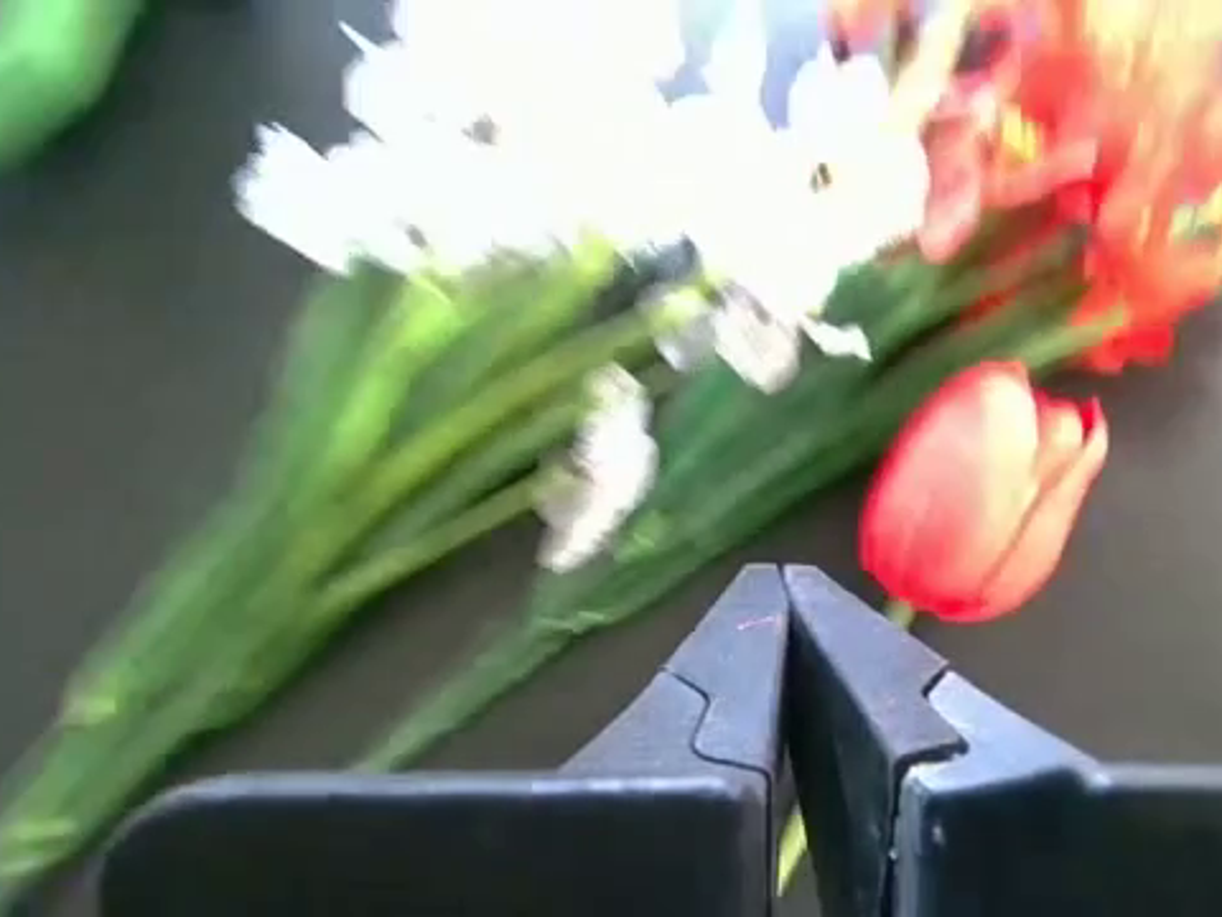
[request] Would sliding the red flower at (991, 467) a little leftward in the image bring it nearer to the white bloom at (607, 480)?
[reply] yes
[request] Claim one: the white bloom at (607, 480) sits left of the red flower at (991, 467). Claim two: the white bloom at (607, 480) sits right of the red flower at (991, 467). Which claim is false, the second claim or the first claim?
[reply] the second claim
